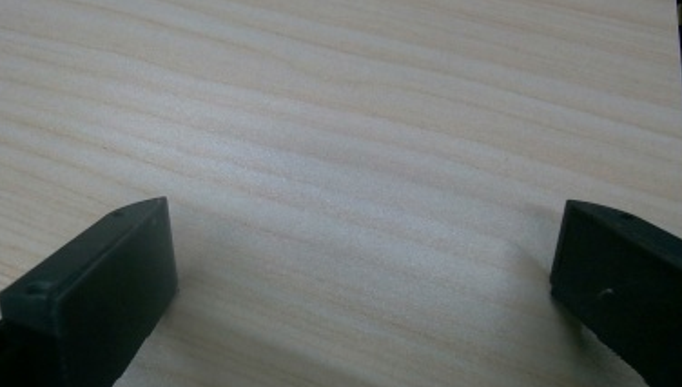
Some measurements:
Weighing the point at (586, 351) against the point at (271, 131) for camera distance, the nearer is the point at (586, 351).
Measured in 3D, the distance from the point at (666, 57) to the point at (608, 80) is 2.5 cm.
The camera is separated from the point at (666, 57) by 13.5 cm.
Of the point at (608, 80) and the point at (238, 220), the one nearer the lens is the point at (238, 220).
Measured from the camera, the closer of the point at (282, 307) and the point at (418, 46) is the point at (282, 307).
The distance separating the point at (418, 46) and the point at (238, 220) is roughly 8.3 cm.
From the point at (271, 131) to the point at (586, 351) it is 9.8 cm.
